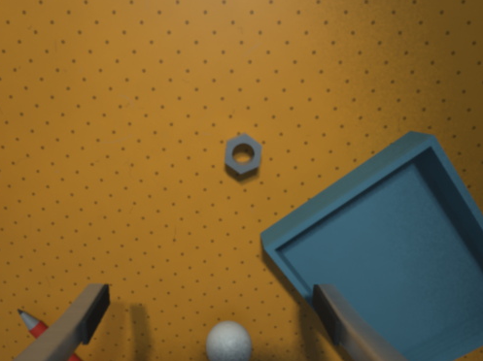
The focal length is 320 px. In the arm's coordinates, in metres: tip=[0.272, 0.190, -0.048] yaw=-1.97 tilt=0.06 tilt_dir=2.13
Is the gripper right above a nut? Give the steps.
Nut: at (247, 163)
Spot straight below the gripper: (213, 250)
Gap right in the image ≈ 0.019 m
Gap up in the image ≈ 0.058 m
Image right, in the arm's axes = (cos(yaw), sin(yaw)) = (cos(-1.97), sin(-1.97)) = (-0.389, -0.921)
Image up, in the arm's axes = (-sin(yaw), cos(yaw)) = (0.921, -0.389)
Move = gap right × image right + gap up × image up = 0.019 × (-0.389, -0.921) + 0.058 × (0.921, -0.389) = (0.046, -0.040) m
Target = tip + move = (0.272, 0.190) + (0.046, -0.040) = (0.318, 0.150) m
Length of the move = √(0.046² + (-0.040)²) = 0.061 m
Lined up (within 0.02 m)? 0.061 ≥ 0.02, so no
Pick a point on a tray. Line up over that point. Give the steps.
Tray: at (406, 254)
Spot straight below the gripper: (213, 250)
Gap right in the image ≈ 0.118 m
Gap up in the image ≈ 0.002 m
Image right, in the arm's axes = (cos(yaw), sin(yaw)) = (cos(-1.97), sin(-1.97)) = (-0.389, -0.921)
Image up, in the arm's axes = (-sin(yaw), cos(yaw)) = (0.921, -0.389)
Move = gap right × image right + gap up × image up = 0.118 × (-0.389, -0.921) + 0.002 × (0.921, -0.389) = (-0.044, -0.109) m
Target = tip + move = (0.272, 0.190) + (-0.044, -0.109) = (0.228, 0.081) m
Length of the move = √((-0.044)² + (-0.109)²) = 0.118 m
Already lined up (within 0.02 m)? 0.118 ≥ 0.02, so no
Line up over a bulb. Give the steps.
Bulb: at (228, 352)
Spot straight below the gripper: (213, 250)
Gap right in the image ≈ 0.010 m
Gap up in the image ≈ -0.052 m
Image right, in the arm's axes = (cos(yaw), sin(yaw)) = (cos(-1.97), sin(-1.97)) = (-0.389, -0.921)
Image up, in the arm's axes = (-sin(yaw), cos(yaw)) = (0.921, -0.389)
Move = gap right × image right + gap up × image up = 0.010 × (-0.389, -0.921) + (-0.052) × (0.921, -0.389) = (-0.052, 0.011) m
Target = tip + move = (0.272, 0.190) + (-0.052, 0.011) = (0.220, 0.201) m
Length of the move = √((-0.052)² + 0.011²) = 0.053 m
Already lined up (within 0.02 m)? 0.053 ≥ 0.02, so no
